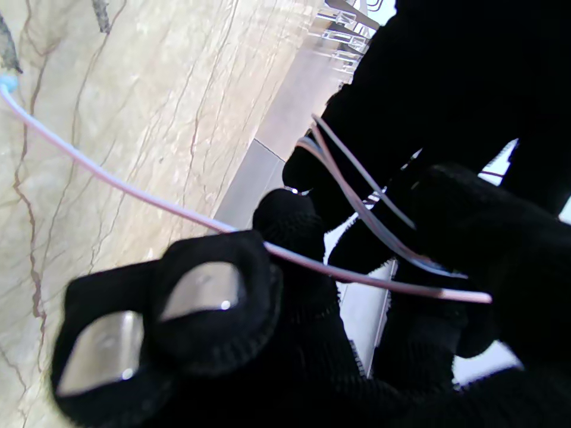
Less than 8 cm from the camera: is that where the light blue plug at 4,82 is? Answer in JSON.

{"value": false}

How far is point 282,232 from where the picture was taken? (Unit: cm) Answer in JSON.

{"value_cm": 9}

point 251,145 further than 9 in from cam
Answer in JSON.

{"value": true}

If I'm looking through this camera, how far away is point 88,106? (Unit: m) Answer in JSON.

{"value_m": 0.19}

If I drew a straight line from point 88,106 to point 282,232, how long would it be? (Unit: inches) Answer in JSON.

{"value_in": 7}

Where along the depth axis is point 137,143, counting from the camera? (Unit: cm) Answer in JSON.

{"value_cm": 25}

